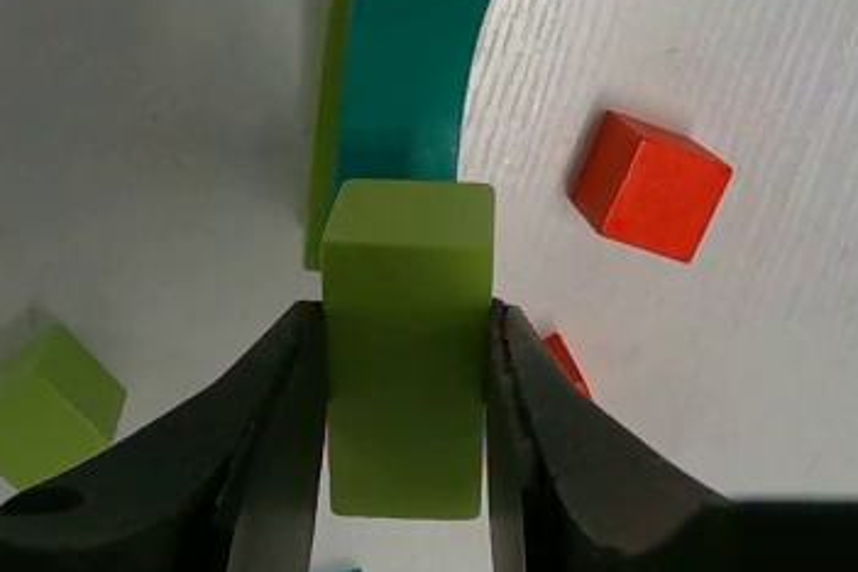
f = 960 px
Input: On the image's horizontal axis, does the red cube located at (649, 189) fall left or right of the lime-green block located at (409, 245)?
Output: right
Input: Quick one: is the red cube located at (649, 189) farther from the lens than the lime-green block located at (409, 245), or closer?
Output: farther
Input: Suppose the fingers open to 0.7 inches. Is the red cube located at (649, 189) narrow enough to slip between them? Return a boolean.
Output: false
